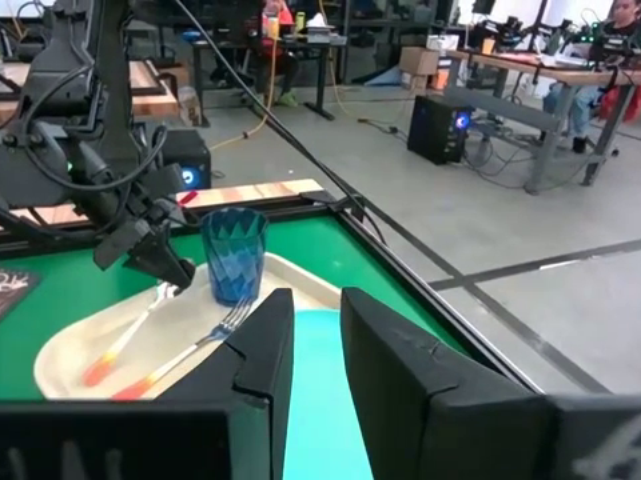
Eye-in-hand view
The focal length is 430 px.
How far back from the lens is the spoon at pixel (134, 327)? (in cm) 52.7 centimeters
What depth would a depth sensor at the camera report for the point at (393, 424)? (in cm) 7.5 centimeters
distance from camera to the point at (230, 374)? (in cm) 6.3 centimeters
Taking 20 centimeters as the threshold, is the point at (122, 147) beyond it from the camera? (yes/no) yes
